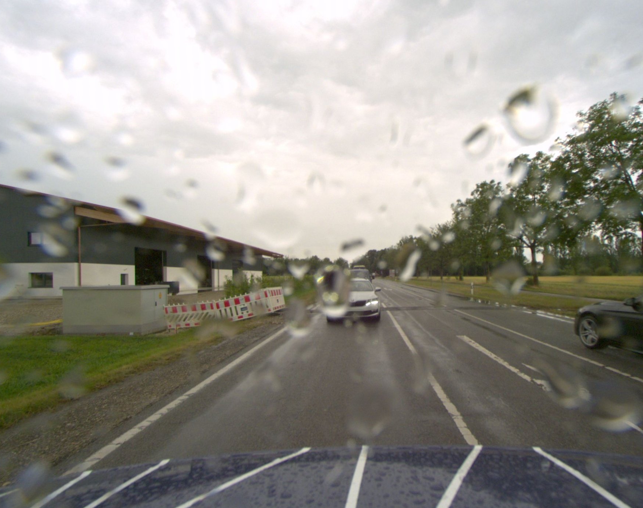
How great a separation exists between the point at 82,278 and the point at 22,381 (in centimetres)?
2707

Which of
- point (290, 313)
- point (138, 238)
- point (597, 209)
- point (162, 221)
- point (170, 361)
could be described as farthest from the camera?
point (138, 238)

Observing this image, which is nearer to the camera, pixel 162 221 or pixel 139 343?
pixel 139 343

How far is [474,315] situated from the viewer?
478 inches

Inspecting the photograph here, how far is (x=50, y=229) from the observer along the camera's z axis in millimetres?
31184

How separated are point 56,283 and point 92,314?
2026cm

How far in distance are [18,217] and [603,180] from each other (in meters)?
45.4

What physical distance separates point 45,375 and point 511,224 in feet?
105

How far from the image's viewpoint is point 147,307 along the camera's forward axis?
15.0 meters

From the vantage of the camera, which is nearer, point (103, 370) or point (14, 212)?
point (103, 370)

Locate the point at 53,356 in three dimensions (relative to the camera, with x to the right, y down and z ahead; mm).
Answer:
(-7294, 2903, 10211)

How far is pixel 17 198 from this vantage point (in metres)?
31.7

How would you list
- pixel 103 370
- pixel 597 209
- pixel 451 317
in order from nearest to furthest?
pixel 103 370, pixel 451 317, pixel 597 209

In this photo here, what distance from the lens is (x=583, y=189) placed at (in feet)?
72.9

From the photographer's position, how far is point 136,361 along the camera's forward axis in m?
8.48

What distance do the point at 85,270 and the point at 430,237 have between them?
60086 millimetres

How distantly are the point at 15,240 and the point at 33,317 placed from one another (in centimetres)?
1589

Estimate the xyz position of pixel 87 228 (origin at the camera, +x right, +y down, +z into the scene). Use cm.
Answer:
(-1979, -198, 3234)

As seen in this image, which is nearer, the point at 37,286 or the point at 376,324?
the point at 376,324

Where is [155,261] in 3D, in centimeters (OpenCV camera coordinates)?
(-3615, 207, 8090)

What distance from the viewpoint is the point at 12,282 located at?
3128cm

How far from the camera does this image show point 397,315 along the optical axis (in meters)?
12.8

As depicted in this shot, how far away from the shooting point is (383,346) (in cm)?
736
